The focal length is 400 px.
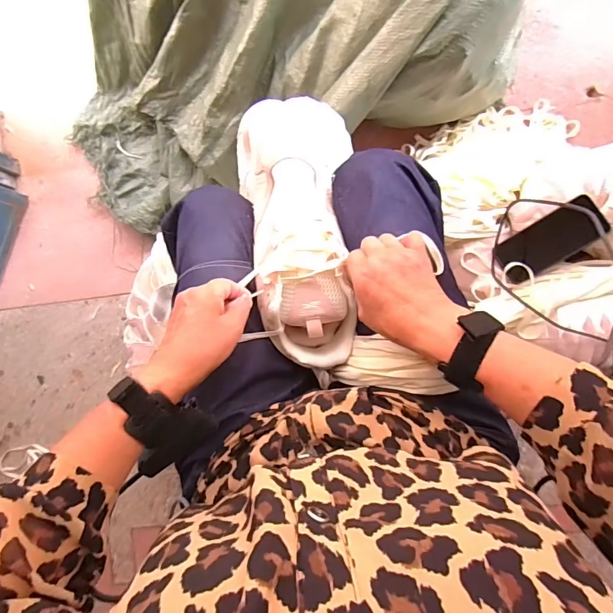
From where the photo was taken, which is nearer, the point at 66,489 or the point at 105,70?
the point at 66,489

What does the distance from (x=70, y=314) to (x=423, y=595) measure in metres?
0.98

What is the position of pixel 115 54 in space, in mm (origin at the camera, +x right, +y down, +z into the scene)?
(-415, -545, 844)

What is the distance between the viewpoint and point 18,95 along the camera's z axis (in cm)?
100.3

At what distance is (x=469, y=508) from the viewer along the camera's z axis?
212mm

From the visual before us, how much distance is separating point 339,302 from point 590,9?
0.95m

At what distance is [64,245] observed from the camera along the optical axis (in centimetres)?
96.1

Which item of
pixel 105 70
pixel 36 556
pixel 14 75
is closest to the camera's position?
pixel 36 556

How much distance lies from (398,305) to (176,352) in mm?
187

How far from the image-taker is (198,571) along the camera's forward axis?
7.37 inches

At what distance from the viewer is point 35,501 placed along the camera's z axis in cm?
25.1

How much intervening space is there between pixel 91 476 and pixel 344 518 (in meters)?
0.18

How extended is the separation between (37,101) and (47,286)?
518mm

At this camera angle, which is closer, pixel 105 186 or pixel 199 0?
pixel 199 0

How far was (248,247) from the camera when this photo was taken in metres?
0.44

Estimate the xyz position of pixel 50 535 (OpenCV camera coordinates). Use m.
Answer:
(-0.164, 0.146, 0.252)

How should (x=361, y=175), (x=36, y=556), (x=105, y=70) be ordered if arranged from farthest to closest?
(x=105, y=70) > (x=361, y=175) > (x=36, y=556)

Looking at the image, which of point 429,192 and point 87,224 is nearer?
point 429,192

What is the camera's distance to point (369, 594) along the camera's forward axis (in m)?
0.17

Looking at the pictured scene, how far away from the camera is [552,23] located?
86.4cm

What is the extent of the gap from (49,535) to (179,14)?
78.8 cm

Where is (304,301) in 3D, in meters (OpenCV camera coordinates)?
(-0.003, -0.006, 0.413)

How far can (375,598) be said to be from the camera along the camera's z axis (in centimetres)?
16.8
